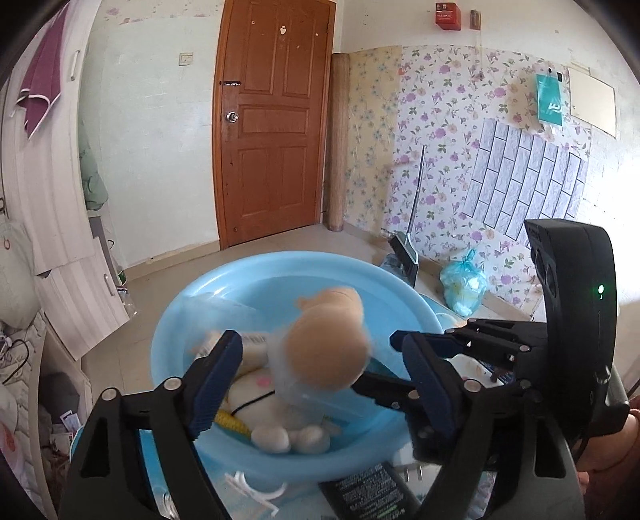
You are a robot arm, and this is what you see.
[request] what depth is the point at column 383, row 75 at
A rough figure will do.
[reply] 123 centimetres
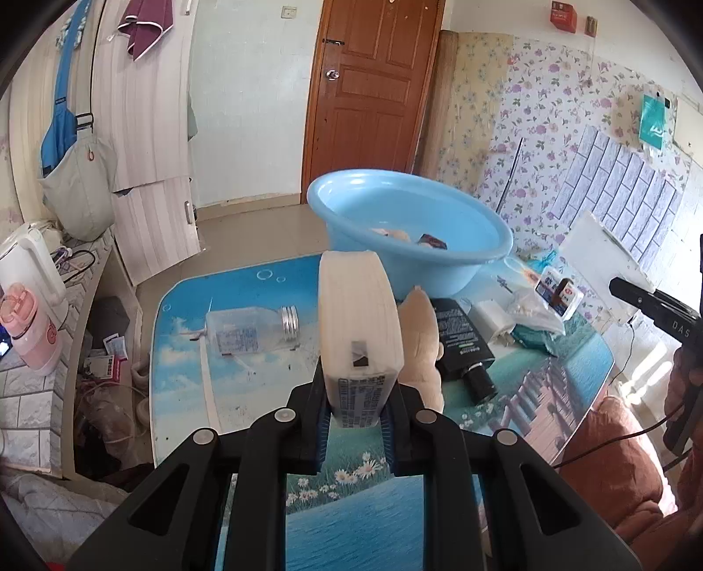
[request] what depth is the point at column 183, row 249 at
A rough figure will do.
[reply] 93 centimetres
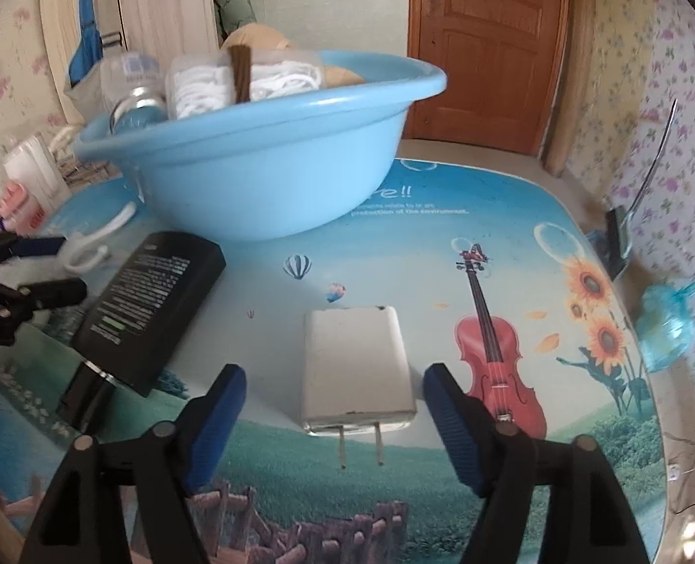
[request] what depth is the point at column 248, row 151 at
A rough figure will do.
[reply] 11 centimetres
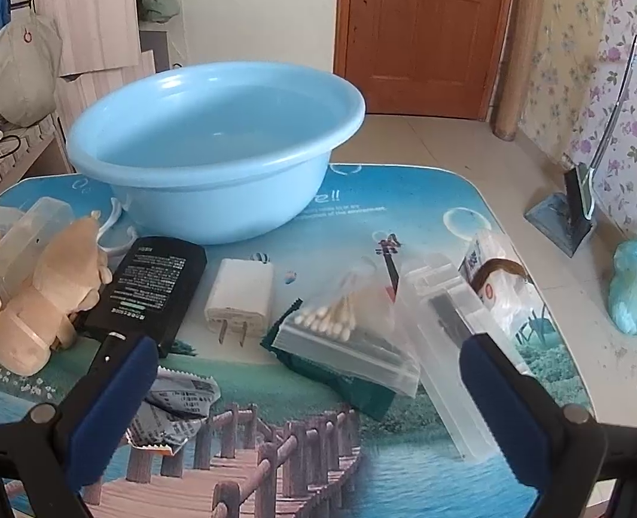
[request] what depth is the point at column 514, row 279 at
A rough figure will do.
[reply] 19 centimetres
